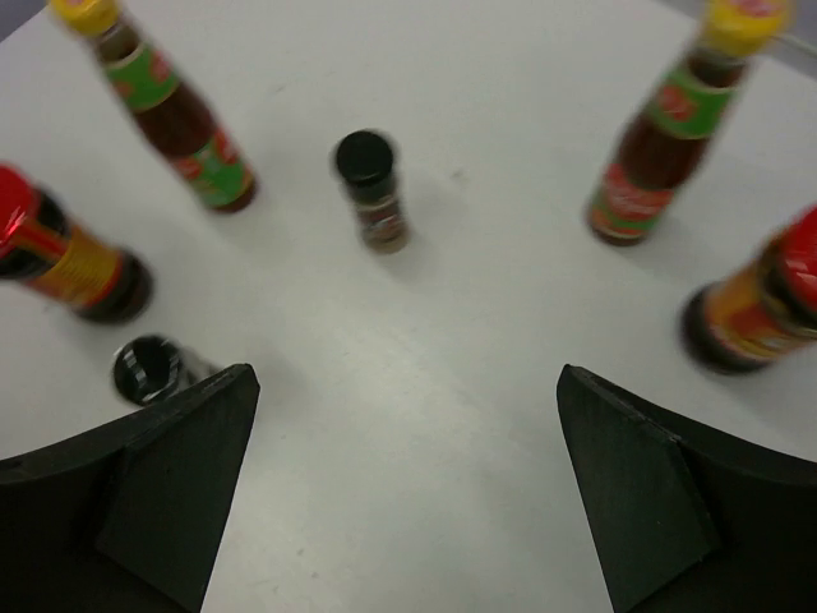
Would the gripper still be short of the red-and-green label at <143, 77> after advancing 40 cm in the direction it points? Return JSON. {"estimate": false}
For alignment with the red-and-green label at <143, 77>, what lateral step should the arm take, in centimeters? Return JSON. Use signs: + is right. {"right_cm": -15.4}
